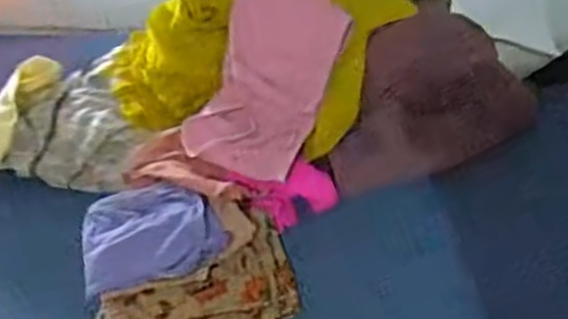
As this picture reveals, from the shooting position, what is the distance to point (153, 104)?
779mm

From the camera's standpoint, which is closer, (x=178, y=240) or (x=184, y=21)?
(x=178, y=240)

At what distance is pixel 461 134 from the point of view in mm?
740

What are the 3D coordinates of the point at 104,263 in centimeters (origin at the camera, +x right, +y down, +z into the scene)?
(-15.9, 9.2, 63.0)

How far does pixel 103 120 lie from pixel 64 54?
1.457ft

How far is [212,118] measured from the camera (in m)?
0.715

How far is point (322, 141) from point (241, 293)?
0.185 m

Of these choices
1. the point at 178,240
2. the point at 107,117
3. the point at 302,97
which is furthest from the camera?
the point at 107,117

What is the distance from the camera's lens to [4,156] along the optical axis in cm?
78.2

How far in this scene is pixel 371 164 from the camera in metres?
0.746

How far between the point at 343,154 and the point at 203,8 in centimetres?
21.8

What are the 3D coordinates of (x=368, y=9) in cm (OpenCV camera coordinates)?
(8.8, -15.6, 72.5)

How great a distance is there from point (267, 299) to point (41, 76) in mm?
434

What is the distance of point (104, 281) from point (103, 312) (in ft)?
0.106

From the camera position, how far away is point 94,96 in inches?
31.82

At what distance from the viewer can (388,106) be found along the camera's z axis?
2.436ft

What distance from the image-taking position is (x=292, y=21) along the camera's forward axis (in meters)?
0.718

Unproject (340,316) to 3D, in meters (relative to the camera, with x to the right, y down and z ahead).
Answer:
(0.049, 0.136, 0.615)

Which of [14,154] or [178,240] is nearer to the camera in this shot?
[178,240]

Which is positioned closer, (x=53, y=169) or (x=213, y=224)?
(x=213, y=224)

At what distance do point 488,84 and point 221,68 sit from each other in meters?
0.285

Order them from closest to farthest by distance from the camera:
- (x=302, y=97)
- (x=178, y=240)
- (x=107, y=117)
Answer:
(x=178, y=240)
(x=302, y=97)
(x=107, y=117)

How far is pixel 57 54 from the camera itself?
1.174 m
